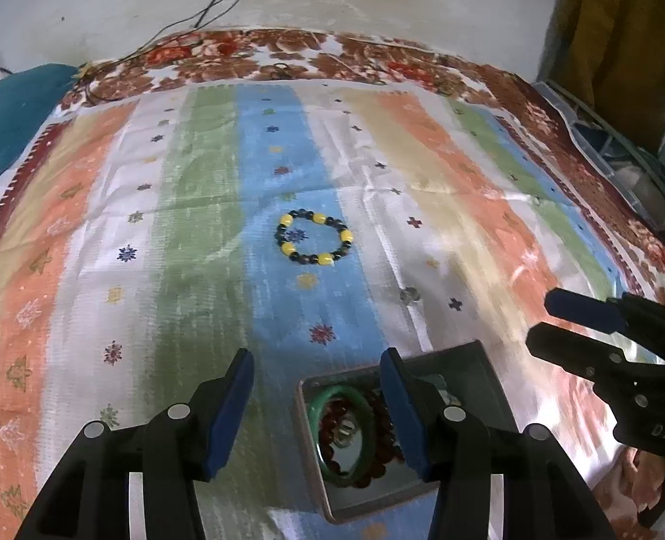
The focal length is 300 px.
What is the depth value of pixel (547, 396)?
242 millimeters
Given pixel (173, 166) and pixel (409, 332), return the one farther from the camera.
Pixel (173, 166)
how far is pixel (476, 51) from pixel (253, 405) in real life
1276 millimeters
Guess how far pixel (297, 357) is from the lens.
241 millimeters
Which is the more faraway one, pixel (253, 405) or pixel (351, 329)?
Pixel (351, 329)
